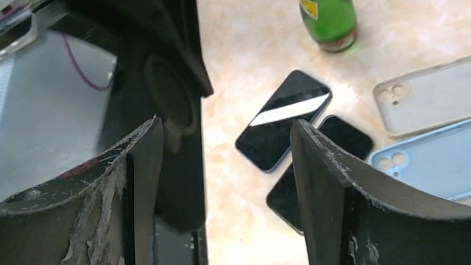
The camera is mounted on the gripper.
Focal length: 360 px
the phone case at x=445, y=94 forward separation from fingertips along the gripper's pointing direction - 0.183 metres
L/R offset from the jaws to the phone case at x=445, y=94 - right: 0.257 metres
L/R of the light blue case at x=468, y=158 w.r.t. gripper - right
fingertip advance needed to reach the light blue case at x=468, y=158 - 0.104 metres
